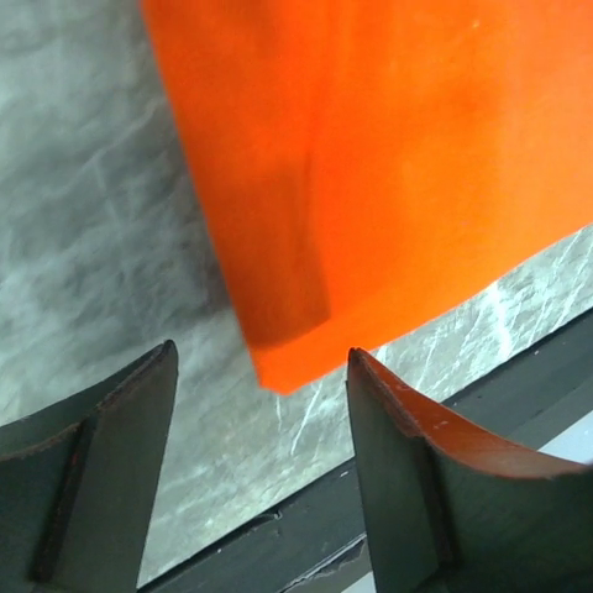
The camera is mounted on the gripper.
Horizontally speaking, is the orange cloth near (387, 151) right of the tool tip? Yes
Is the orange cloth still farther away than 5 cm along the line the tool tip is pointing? Yes
